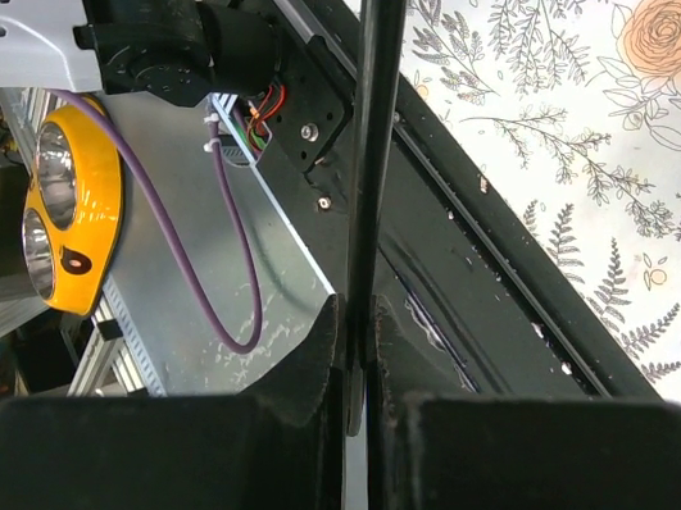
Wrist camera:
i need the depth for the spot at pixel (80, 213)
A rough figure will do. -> About 626 mm.
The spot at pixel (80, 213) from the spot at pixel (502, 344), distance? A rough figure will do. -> About 537 mm.
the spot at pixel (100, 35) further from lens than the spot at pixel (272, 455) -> Yes.
